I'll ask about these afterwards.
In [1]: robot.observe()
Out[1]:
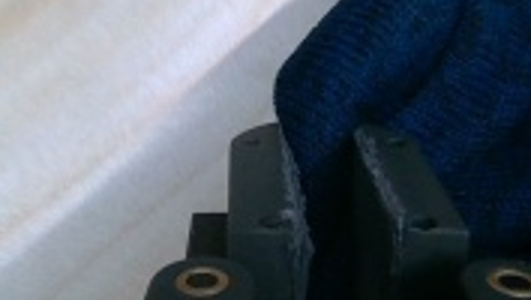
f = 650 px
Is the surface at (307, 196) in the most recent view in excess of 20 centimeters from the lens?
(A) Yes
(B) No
B
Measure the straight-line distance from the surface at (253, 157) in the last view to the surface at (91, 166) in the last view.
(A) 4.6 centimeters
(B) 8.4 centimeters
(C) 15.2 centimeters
A
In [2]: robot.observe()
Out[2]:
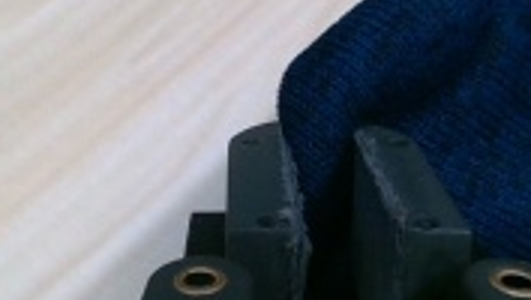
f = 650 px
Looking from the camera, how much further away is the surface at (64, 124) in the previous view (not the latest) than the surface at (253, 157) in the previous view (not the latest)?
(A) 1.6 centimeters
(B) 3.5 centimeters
B
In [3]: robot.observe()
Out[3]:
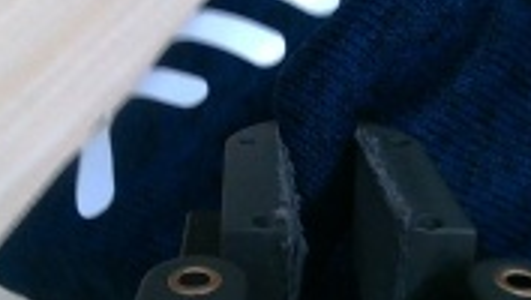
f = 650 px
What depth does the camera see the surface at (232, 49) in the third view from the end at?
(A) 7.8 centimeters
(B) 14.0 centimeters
B
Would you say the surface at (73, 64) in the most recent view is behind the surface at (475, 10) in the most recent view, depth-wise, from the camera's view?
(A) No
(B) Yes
B
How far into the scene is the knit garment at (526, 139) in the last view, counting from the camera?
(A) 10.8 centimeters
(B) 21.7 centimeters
A
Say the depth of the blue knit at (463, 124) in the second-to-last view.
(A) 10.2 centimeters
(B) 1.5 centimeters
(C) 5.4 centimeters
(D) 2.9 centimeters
A
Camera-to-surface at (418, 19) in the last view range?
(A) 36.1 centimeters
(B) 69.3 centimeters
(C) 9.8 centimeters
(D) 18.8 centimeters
C
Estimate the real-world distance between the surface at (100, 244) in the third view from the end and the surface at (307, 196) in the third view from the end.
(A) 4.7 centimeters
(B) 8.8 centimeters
A
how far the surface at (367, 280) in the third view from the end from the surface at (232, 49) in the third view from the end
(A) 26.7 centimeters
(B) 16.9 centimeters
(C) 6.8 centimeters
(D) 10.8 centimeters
C
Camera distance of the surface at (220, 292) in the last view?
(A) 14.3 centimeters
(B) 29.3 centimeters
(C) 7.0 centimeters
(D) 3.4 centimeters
C
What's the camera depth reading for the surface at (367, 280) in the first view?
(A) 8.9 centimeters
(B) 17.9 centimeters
A
